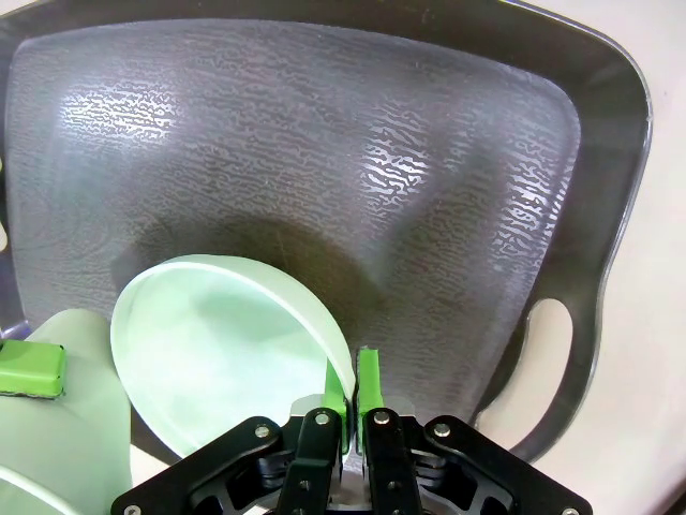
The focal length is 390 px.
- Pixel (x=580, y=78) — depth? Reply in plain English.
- Close to 11.3 cm.
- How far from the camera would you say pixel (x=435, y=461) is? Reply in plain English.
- Close to 9.3 cm.
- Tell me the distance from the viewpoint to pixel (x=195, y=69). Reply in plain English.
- About 15.4 cm from the camera.
